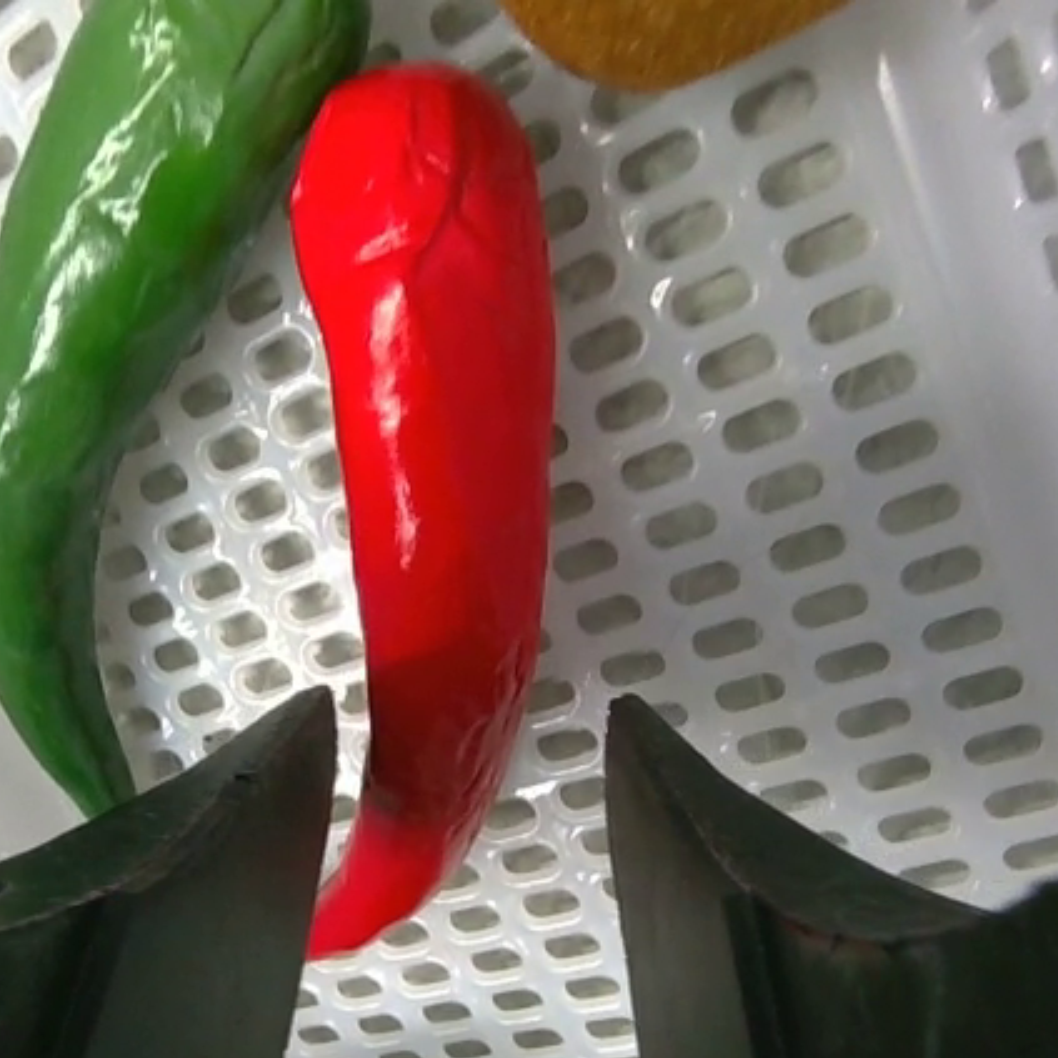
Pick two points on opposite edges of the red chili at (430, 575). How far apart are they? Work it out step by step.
Real span ≈ 11.4 cm
Edge pixels: (417, 66), (439, 886)
Apparent span = sqrt((439 - 417)^2 + (886 - 66)^2) = 820 px
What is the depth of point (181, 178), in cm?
12.2
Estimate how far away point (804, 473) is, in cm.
13.8
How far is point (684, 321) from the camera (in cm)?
13.5
